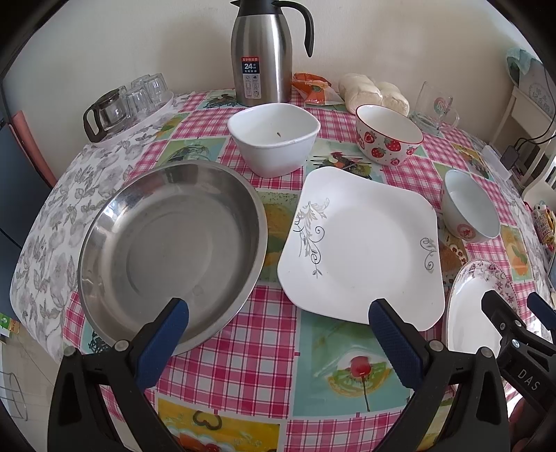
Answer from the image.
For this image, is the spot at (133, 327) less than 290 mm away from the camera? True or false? True
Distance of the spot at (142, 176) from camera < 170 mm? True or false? False
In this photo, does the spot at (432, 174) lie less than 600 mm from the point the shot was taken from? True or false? True
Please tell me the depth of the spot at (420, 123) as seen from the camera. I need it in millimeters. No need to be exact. 368 mm
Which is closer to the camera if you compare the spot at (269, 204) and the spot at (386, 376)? The spot at (386, 376)
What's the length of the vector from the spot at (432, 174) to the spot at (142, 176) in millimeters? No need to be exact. 456 mm
